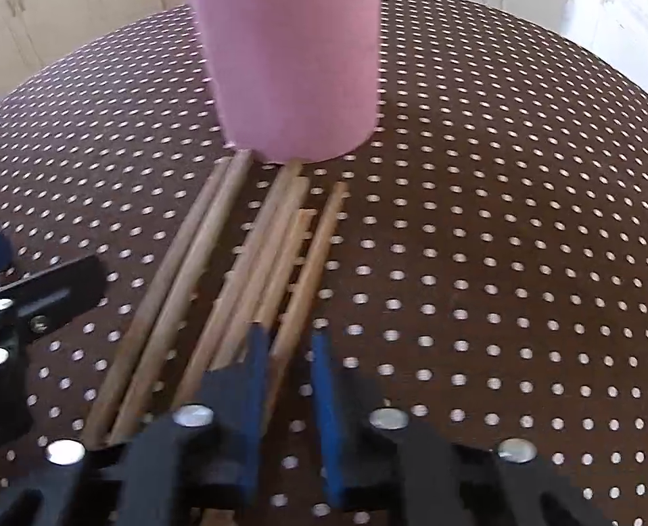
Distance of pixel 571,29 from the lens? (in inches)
roughly 24.1in

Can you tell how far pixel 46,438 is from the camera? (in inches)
roughly 4.4in

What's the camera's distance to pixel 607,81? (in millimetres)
roughly 231mm

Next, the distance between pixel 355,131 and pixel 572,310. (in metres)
roughly 0.119m

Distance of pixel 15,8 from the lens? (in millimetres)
roughly 992mm

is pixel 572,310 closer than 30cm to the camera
yes

